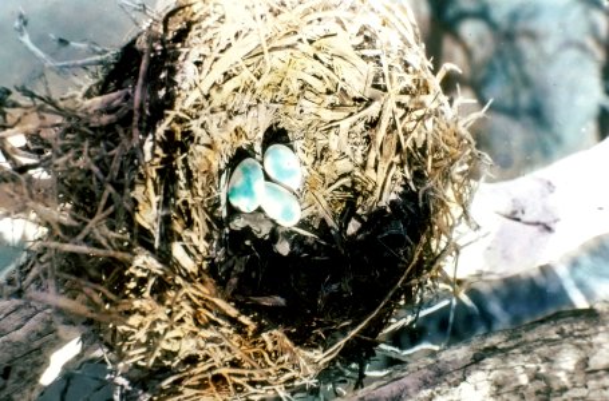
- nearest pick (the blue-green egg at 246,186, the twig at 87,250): The twig
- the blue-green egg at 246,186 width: 20 millimetres
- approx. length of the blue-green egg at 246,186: 30 millimetres
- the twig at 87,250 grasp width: 4 millimetres
